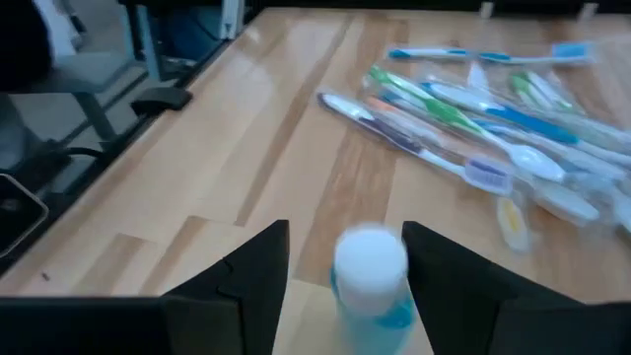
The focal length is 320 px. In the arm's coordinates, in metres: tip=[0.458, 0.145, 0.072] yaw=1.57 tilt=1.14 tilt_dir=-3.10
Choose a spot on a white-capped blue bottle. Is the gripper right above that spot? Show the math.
White-capped blue bottle: pixel (370, 281)
Where the gripper would land: (351, 323)
Gap right in the image ≈ 0.005 m
Gap up in the image ≈ -0.022 m, after correcting for the viewing angle (in raw pixels, the point is above the landing spot)
Image right, in the arm's axes = (cos(yaw), sin(yaw)) = (cos(1.57), sin(1.57)) = (0.001, 1.000)
Image up, in the arm's axes = (-sin(yaw), cos(yaw)) = (-1.000, 0.001)
Move = gap right × image right + gap up × image up = 0.005 × (0.001, 1.000) + (-0.022) × (-1.000, 0.001) = (0.022, 0.005) m
Target = tip + move = (0.458, 0.145) + (0.022, 0.005) = (0.480, 0.150) m
Length of the move = √(0.022² + 0.005²) = 0.023 m
Lined up (within 0.02 m)? 0.023 ≥ 0.02, so no
